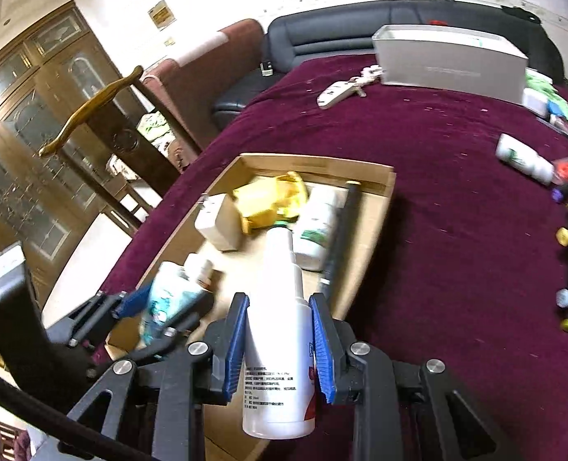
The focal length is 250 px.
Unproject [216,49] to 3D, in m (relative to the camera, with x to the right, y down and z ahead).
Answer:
(-0.383, -1.068, 1.173)

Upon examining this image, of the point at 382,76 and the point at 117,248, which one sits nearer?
the point at 382,76

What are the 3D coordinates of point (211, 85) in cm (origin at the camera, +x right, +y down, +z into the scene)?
(-40.4, -83.1, 124.1)

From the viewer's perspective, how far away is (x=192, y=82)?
113.0cm

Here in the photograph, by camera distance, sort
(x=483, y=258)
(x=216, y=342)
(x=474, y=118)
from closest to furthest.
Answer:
(x=216, y=342) < (x=483, y=258) < (x=474, y=118)

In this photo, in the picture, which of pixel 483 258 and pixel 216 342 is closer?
pixel 216 342

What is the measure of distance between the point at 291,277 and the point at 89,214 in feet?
10.162

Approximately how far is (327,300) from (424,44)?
16.46 inches

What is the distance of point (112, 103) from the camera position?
1.925ft

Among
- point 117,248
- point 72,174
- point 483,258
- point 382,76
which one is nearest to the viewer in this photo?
point 483,258

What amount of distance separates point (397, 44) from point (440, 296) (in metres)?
0.394

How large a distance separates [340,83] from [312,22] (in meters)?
1.176

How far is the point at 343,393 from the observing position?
0.063 metres

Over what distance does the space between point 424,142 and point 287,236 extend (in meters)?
0.260

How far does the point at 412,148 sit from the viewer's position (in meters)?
0.279

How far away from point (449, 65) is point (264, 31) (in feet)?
5.426

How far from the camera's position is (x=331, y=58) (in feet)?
1.815

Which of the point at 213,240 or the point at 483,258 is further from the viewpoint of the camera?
the point at 213,240

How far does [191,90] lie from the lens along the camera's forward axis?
1147 millimetres

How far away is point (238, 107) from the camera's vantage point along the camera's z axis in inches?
47.05

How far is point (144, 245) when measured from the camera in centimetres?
33.4

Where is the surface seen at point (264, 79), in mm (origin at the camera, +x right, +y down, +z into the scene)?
(-106, -884, 1300)

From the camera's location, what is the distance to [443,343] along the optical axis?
0.493ft
